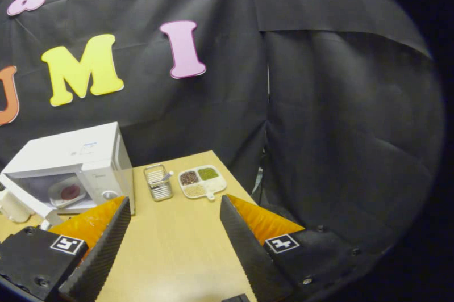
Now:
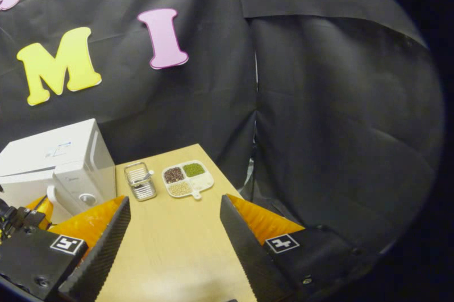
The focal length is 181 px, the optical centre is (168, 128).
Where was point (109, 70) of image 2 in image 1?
[132, 77]
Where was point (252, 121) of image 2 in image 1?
[262, 130]
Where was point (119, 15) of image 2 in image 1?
[142, 25]
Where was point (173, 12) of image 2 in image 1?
[193, 24]
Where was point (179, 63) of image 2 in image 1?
[197, 74]
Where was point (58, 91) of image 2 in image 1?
[82, 94]
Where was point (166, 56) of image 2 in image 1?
[185, 66]
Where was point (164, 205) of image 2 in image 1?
[179, 205]
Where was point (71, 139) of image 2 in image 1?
[96, 140]
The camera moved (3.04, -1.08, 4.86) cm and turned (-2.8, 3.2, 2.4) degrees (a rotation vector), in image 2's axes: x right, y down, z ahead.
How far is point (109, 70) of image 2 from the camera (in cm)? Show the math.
In image 1: (132, 77)
Lens distortion: too large to triangulate
Estimated depth ≈ 67.4 cm
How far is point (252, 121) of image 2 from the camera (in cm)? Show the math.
In image 1: (262, 130)
Lens distortion: too large to triangulate
Estimated depth ≈ 92.2 cm
